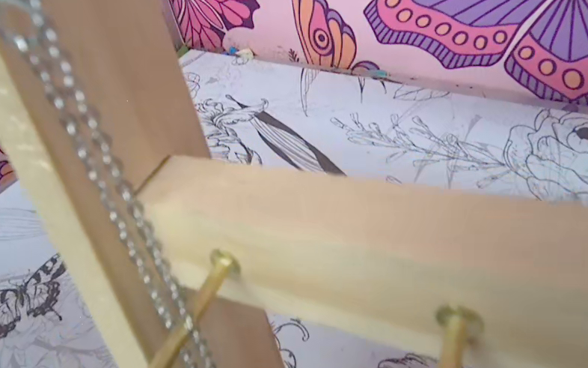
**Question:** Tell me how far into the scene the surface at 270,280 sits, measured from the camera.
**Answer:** 91 mm

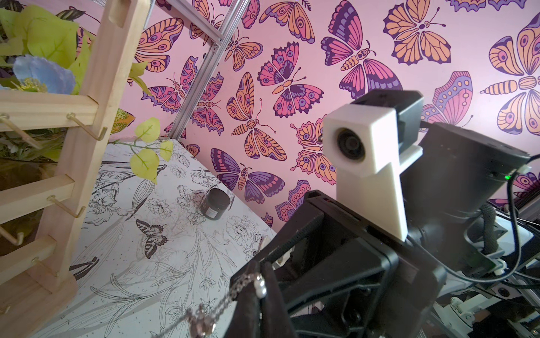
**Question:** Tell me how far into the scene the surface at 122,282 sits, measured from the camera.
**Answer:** 319 mm

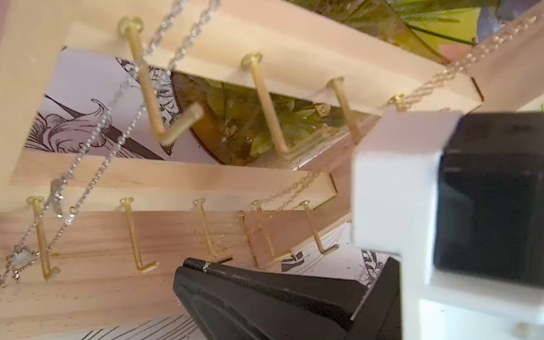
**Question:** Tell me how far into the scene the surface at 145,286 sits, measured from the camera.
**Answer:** 248 mm

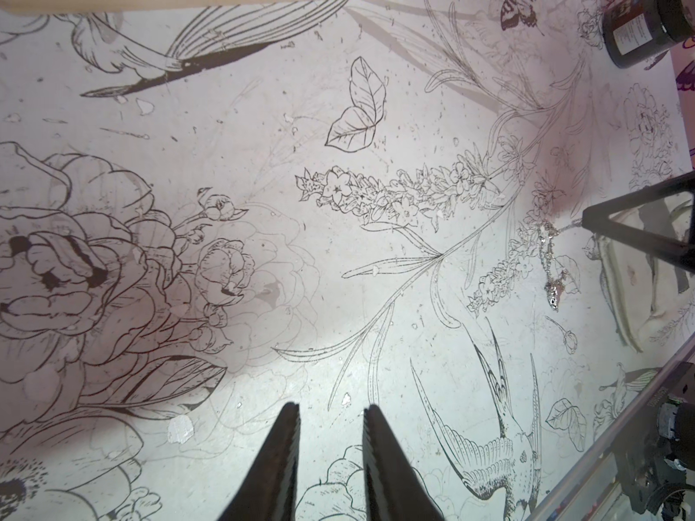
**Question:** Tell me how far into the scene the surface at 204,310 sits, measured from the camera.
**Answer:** 143 mm

